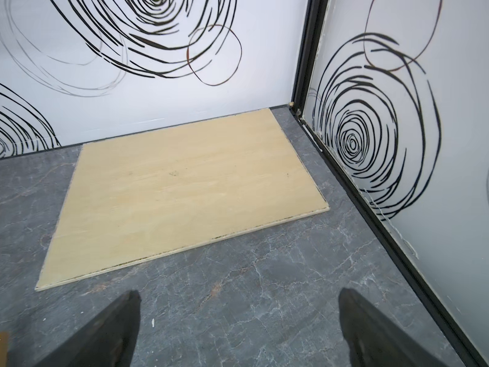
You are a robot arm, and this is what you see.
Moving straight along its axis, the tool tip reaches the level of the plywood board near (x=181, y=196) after 0.256 meters.
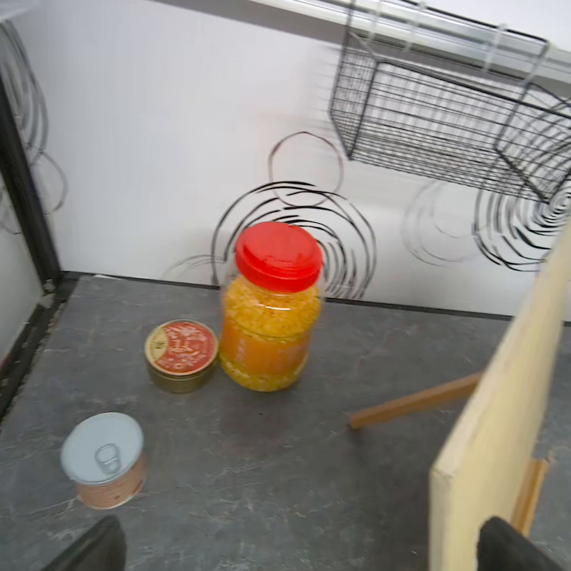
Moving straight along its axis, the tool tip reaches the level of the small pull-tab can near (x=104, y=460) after 0.211 meters.
